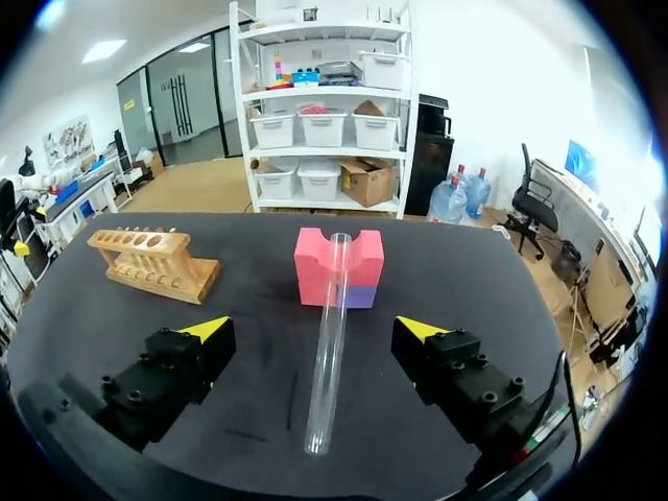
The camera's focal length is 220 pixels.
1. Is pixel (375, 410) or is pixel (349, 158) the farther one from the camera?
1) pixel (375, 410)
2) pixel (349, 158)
2
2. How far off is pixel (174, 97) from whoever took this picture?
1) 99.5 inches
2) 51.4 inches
1
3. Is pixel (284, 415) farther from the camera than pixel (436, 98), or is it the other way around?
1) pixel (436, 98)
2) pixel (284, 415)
1
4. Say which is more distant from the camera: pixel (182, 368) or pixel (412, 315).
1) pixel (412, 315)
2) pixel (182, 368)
1
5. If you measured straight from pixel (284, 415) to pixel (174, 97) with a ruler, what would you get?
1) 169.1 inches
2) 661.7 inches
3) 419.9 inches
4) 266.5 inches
1
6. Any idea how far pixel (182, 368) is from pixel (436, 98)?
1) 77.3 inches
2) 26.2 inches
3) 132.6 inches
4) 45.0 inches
1
